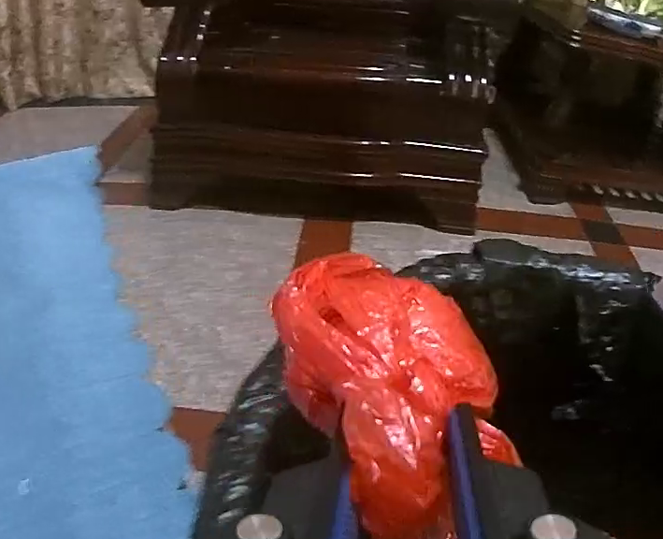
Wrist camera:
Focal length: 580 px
What's the depth of pixel column 328, row 21 in this frame? Reply in plain English.
=> About 5.4 feet.
Give an estimate of the distance between pixel column 119, row 14 and pixel column 134, row 32. Reply in plain English.
=> Just about 0.3 feet.
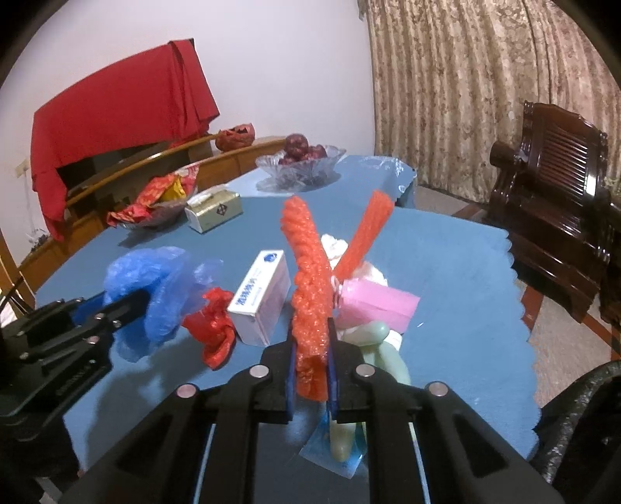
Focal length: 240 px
What's the depth of pixel column 440, row 131 in this frame? Reply in plain English.
=> About 5.4 feet.
Give an estimate of the distance between pixel column 496, row 209 and pixel column 156, row 240. Reply in plain English.
=> Just about 4.6 feet.
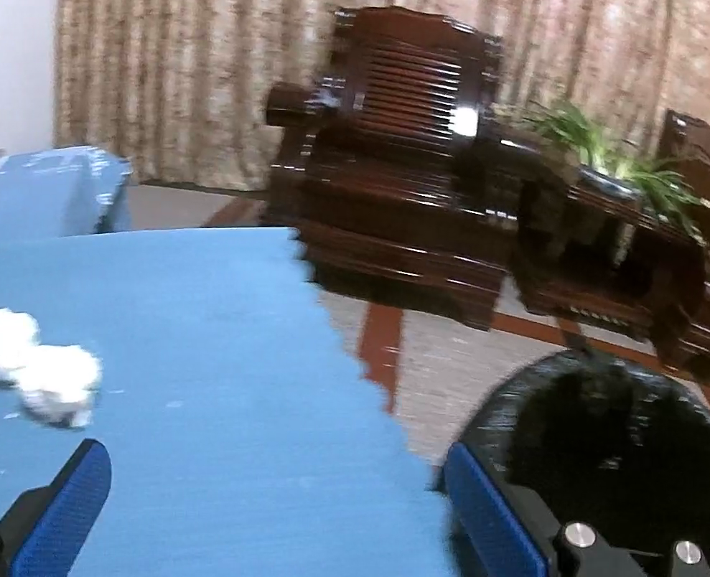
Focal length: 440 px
What's the depth of pixel column 339, row 376 in this frame? Reply in plain English.
=> About 1.1 feet.
Give an estimate of the distance between pixel column 273, row 512 and pixel column 178, row 167. Reply in plain English.
=> Just about 7.4 feet.
